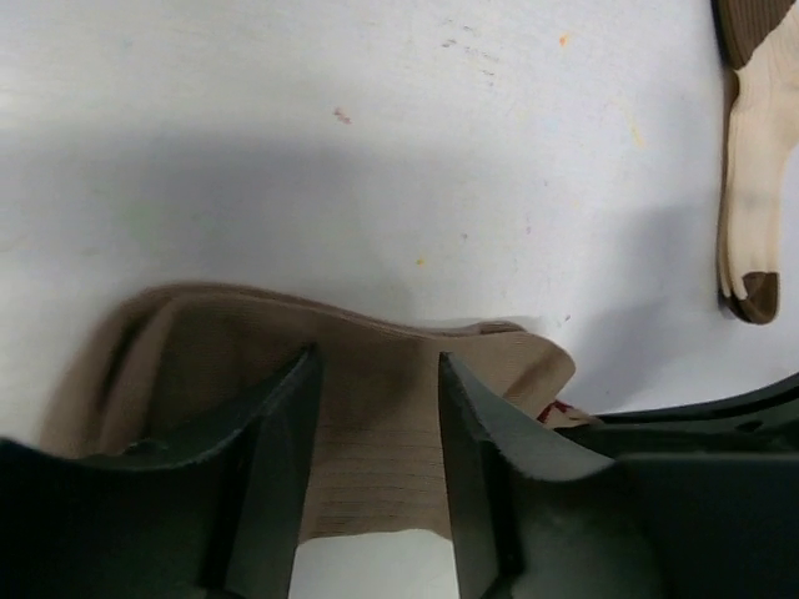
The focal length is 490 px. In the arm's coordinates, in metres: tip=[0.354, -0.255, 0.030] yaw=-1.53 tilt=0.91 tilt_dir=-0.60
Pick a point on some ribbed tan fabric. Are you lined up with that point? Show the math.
Ribbed tan fabric: at (181, 348)
Going straight down, the gripper lands at: (349, 348)
Error right in the image ≈ -0.052 m
Error up in the image ≈ 0.008 m
Image right, in the arm's axes = (cos(yaw), sin(yaw)) = (cos(-1.53), sin(-1.53)) = (0.041, -0.999)
Image up, in the arm's axes = (-sin(yaw), cos(yaw)) = (0.999, 0.041)
Move = error right · image right + error up · image up = -0.052 · (0.041, -0.999) + 0.008 · (0.999, 0.041) = (0.006, 0.052) m
New position = tip + move = (0.354, -0.255) + (0.006, 0.052) = (0.360, -0.203) m
Length of the move = √(0.006² + 0.052²) = 0.052 m
Lined up (within 0.02 m)? 0.052 ≥ 0.02, so no
